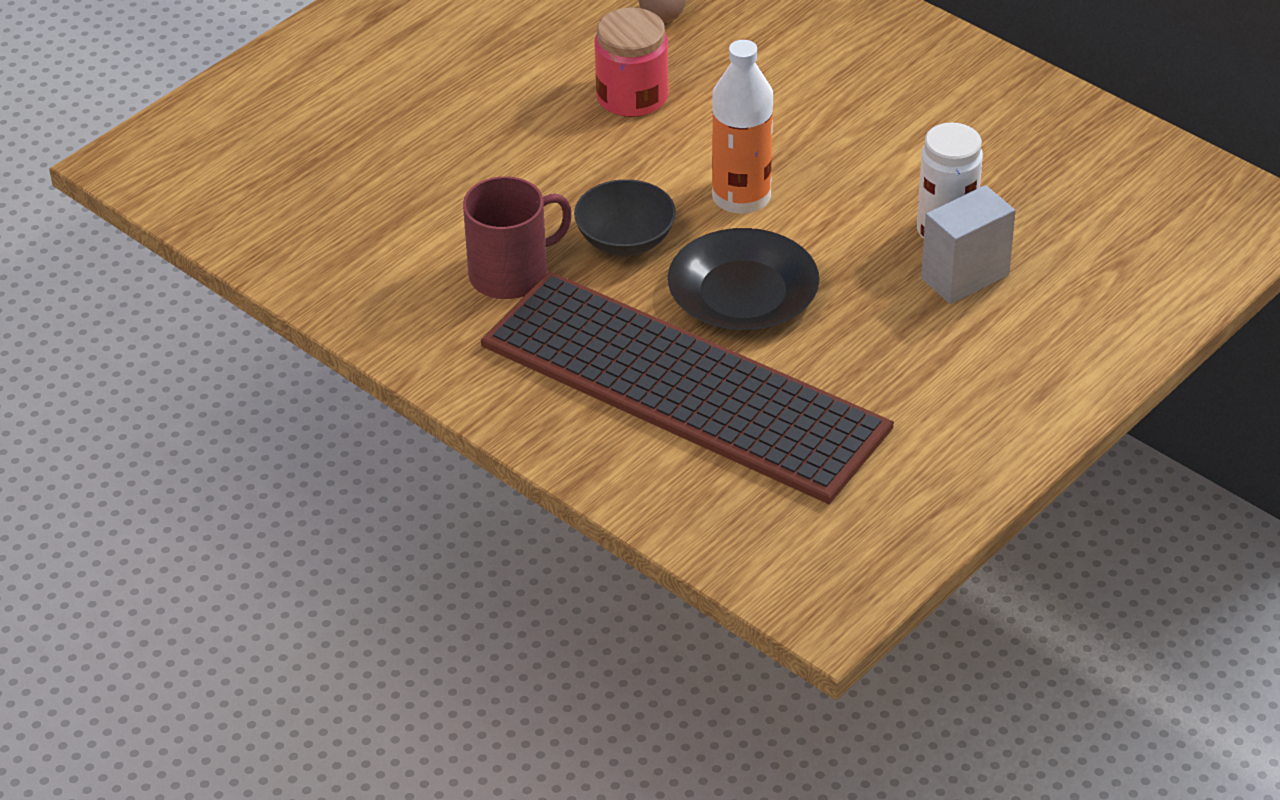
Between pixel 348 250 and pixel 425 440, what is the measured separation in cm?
76.7

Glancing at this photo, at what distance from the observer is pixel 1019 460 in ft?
9.882

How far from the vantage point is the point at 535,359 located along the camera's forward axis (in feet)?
10.202

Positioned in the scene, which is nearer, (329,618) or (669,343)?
(669,343)

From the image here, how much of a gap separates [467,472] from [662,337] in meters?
0.875

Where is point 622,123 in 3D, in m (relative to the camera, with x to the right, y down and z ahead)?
(-0.020, -0.322, 3.411)

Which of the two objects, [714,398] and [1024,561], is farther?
[1024,561]

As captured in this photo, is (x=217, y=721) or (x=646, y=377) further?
(x=217, y=721)

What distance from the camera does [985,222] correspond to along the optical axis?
123.34 inches

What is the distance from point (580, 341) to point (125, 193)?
1.932ft

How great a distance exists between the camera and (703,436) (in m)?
3.024

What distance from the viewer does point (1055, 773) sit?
3570 mm

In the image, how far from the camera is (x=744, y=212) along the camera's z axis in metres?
3.293

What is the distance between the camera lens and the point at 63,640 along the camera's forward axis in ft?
12.293

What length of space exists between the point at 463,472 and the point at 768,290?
34.26 inches

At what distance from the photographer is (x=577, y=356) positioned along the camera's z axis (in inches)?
122.34

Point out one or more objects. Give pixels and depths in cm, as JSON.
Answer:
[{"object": "bottle", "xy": [742, 133], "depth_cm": 321.2}, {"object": "plate", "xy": [743, 278], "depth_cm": 321.0}]

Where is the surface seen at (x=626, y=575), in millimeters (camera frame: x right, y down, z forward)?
(-18, 228, 3812)
